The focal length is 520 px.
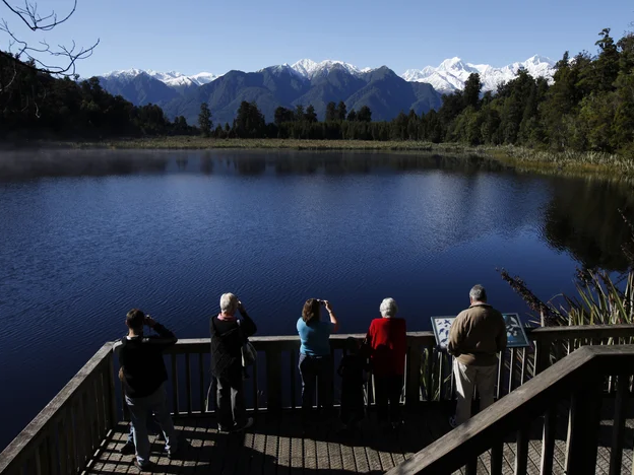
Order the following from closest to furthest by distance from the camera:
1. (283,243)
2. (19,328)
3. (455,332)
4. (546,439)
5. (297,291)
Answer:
(546,439)
(455,332)
(19,328)
(297,291)
(283,243)

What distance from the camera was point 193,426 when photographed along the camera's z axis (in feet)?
17.3

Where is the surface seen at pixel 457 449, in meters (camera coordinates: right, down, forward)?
(0.57, 0.86, 2.12)

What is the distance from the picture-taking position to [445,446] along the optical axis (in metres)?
2.14

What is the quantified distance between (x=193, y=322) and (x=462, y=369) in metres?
8.40

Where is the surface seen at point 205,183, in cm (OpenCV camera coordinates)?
(-913, -446, 4270)

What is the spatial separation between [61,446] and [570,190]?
3667 cm

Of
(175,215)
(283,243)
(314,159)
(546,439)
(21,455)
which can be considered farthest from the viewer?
(314,159)

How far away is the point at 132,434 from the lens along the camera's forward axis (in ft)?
16.0

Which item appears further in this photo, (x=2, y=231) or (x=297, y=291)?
(x=2, y=231)

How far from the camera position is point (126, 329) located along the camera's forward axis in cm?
1179

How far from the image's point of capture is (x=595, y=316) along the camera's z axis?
26.9 feet

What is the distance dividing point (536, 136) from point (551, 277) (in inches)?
2339

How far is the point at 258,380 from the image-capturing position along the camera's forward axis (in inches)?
375

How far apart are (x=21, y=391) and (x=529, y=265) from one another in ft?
49.0

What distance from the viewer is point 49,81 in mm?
5553

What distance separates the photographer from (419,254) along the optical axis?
61.4 ft

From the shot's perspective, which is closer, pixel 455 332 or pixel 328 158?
pixel 455 332

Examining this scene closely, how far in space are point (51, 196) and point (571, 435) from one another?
3425 centimetres

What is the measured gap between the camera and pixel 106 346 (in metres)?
5.09

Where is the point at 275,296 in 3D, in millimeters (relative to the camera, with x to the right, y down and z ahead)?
(-1103, 1592, 13935)

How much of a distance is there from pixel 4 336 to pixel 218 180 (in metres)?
34.8

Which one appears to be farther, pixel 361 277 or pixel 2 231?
pixel 2 231
